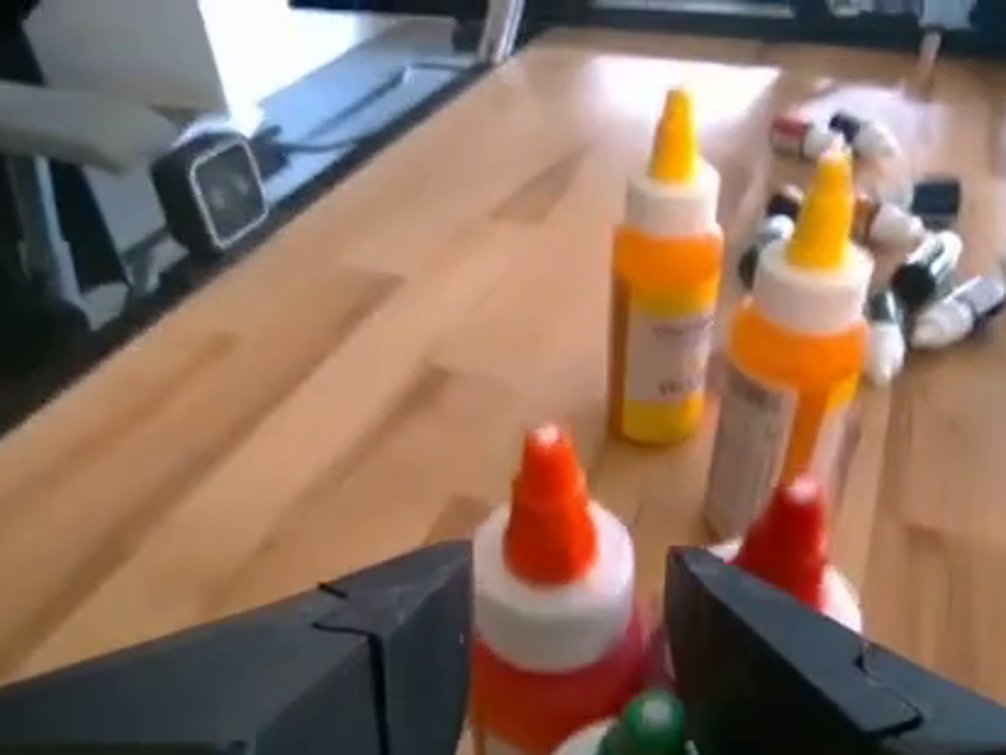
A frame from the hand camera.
Input: Looking at the yellow bottle at pixel (671, 232), how wide is it? (Unit: cm) Digits only.
Output: 3.2
Input: Compute the real length of the yellow bottle at pixel (671, 232). (Unit: cm) Digits only.
Output: 11.7
